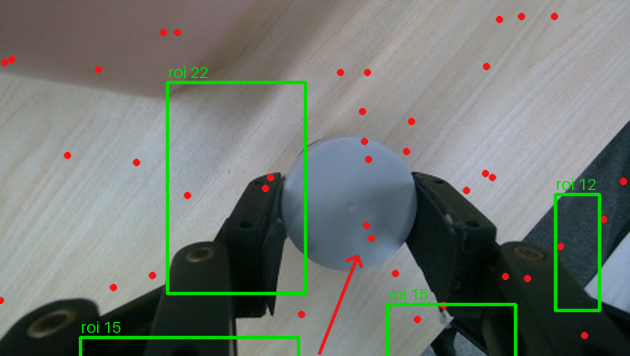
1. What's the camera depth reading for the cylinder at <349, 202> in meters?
0.094
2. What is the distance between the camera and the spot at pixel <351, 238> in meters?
0.094
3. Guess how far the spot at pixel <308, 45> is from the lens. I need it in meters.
0.165
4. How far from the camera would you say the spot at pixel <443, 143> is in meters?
0.182
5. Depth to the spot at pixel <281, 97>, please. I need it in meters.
0.168
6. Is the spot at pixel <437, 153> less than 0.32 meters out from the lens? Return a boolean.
true
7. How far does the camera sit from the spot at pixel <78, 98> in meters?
0.157
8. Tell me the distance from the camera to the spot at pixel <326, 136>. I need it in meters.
0.174
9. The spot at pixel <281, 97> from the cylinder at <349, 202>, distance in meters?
0.093
